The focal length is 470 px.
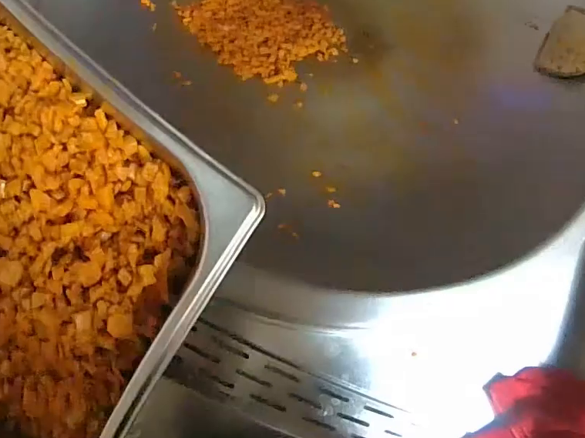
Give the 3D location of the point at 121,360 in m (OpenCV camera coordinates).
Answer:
(-0.114, 0.092, 0.284)

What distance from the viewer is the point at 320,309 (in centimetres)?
50.1

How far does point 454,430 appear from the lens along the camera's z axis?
0.50 meters

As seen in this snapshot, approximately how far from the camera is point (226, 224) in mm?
265

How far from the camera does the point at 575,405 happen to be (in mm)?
453

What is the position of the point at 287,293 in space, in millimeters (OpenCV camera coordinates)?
(-7, 79, 503)

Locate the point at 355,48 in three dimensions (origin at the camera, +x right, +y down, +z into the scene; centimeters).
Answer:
(9.9, -28.4, 74.9)

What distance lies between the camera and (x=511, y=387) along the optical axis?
0.51 meters

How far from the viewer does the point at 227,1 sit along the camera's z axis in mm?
664

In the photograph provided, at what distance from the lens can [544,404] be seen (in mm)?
477

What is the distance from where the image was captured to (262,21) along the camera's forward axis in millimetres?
677

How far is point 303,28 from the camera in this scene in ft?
2.36

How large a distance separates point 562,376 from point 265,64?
605 mm
